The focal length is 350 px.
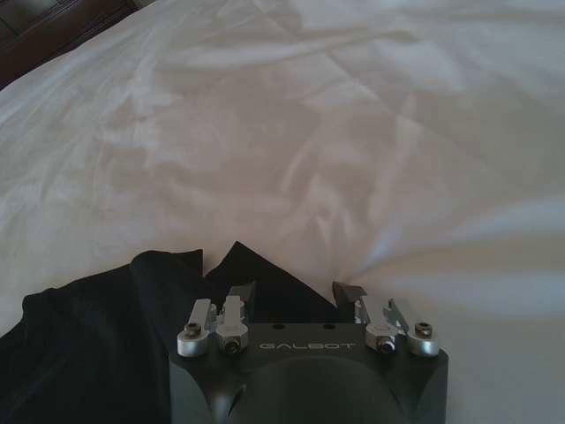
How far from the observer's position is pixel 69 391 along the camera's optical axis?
0.245m

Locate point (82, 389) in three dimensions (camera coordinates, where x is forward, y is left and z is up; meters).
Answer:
(0.245, 0.140, -0.126)

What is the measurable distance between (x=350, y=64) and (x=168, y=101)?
26.3 centimetres

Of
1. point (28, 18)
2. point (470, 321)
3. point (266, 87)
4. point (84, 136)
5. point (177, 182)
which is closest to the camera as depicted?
point (470, 321)

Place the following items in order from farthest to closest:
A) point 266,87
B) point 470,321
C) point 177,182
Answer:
1. point 266,87
2. point 177,182
3. point 470,321

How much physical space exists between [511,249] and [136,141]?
43.4cm

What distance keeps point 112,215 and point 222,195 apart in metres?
0.138

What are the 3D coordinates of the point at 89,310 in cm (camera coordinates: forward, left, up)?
(30.2, 16.6, -8.5)

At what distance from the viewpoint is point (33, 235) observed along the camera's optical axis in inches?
16.59

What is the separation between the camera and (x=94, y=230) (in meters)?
0.374

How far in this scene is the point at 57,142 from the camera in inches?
23.70

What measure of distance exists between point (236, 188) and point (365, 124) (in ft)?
0.436

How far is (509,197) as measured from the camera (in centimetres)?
20.9

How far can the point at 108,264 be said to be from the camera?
333mm

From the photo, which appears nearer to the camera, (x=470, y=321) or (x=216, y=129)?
(x=470, y=321)

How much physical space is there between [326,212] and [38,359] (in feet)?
0.838

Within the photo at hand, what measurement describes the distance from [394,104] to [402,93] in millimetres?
14

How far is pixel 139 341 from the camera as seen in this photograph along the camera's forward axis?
262 mm

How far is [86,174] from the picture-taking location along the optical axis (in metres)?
0.461

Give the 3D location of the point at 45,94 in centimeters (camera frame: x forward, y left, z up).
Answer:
(85.1, 57.8, 29.8)

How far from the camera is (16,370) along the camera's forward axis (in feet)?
0.881

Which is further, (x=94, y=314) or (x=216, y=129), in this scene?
(x=216, y=129)

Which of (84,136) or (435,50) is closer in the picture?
(435,50)
